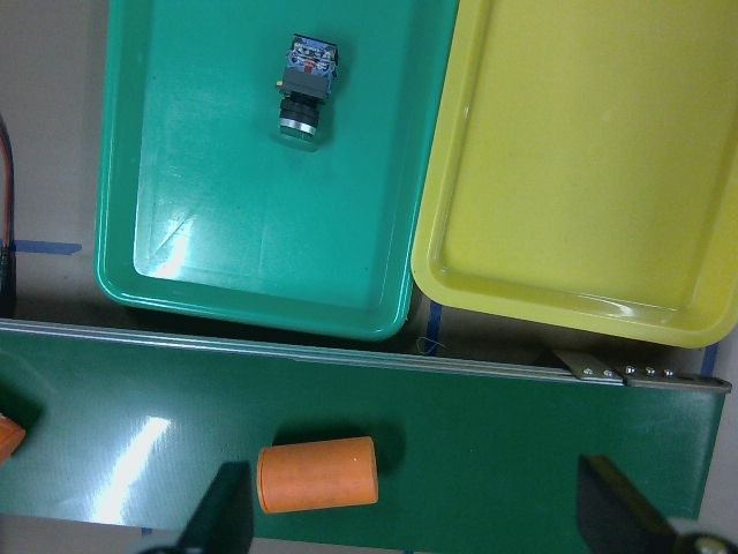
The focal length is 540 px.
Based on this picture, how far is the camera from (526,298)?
0.426 meters

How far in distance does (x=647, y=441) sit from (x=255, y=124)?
0.384m

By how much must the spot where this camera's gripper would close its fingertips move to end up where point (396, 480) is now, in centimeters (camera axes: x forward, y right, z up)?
(24.3, 0.7, -9.4)

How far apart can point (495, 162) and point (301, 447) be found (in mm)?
264

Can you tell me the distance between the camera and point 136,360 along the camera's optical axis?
1.267 feet

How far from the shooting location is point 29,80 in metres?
0.419

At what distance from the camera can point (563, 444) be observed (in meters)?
0.397

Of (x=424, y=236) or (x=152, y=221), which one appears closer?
(x=424, y=236)

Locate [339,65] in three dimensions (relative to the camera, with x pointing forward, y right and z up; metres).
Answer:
(0.414, -0.024, 0.165)

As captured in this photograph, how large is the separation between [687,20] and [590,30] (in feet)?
0.241

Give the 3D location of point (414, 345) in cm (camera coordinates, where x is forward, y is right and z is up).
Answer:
(45.9, 3.8, -5.7)

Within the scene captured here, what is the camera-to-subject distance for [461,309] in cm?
45.2

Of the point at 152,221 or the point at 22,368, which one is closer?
the point at 22,368

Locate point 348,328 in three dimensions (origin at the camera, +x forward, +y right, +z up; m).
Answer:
(0.431, -0.017, -0.040)

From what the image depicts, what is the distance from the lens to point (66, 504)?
40.4cm

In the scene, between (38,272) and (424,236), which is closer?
(424,236)

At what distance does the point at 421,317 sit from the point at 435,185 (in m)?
0.115

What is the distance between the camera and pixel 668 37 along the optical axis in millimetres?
406

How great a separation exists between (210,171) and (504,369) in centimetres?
27.7

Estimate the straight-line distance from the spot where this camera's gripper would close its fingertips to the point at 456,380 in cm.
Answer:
23.4

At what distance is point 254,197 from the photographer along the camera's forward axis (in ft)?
1.426

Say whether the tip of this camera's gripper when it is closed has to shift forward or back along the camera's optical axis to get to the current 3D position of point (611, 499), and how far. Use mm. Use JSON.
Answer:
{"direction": "back", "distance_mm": 37}

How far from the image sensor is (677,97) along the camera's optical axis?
0.415 metres

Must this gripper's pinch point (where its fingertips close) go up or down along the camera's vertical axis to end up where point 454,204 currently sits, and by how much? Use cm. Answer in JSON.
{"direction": "up", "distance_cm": 11.7}

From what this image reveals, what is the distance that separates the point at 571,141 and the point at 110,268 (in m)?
0.379
